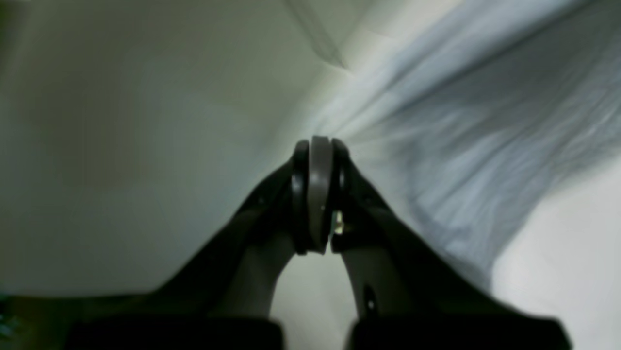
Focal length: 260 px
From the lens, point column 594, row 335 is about 285 millimetres away.
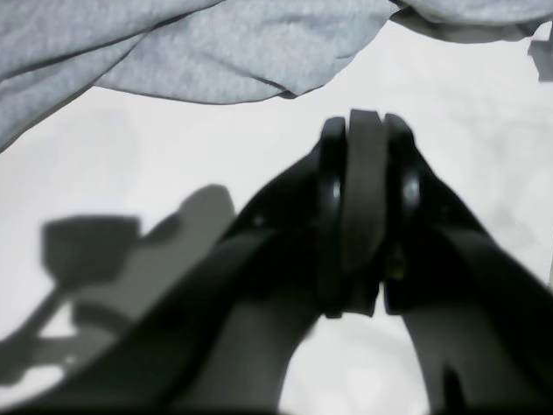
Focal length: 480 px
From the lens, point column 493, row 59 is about 360 millimetres away.
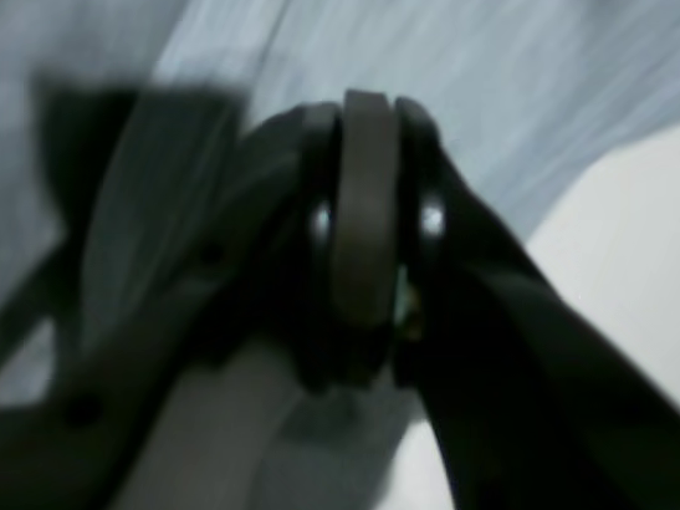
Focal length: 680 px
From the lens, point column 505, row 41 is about 183 millimetres away.
